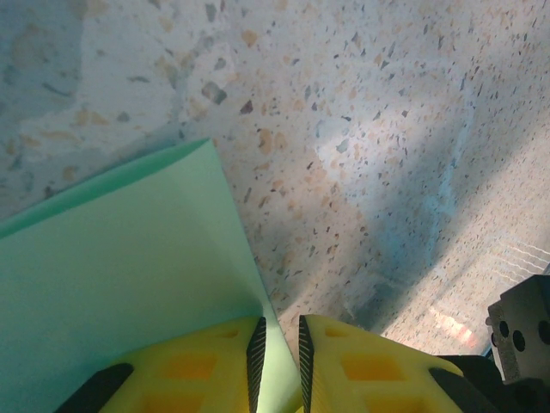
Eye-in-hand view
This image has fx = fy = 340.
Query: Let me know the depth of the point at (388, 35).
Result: Approximately 83 mm
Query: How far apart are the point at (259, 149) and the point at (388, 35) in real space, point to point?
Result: Approximately 46 mm
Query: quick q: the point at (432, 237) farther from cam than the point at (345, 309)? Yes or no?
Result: Yes
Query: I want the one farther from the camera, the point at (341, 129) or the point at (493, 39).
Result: The point at (493, 39)
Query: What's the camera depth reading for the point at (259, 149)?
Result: Approximately 71 mm
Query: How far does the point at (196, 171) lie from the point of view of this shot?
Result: Approximately 60 mm
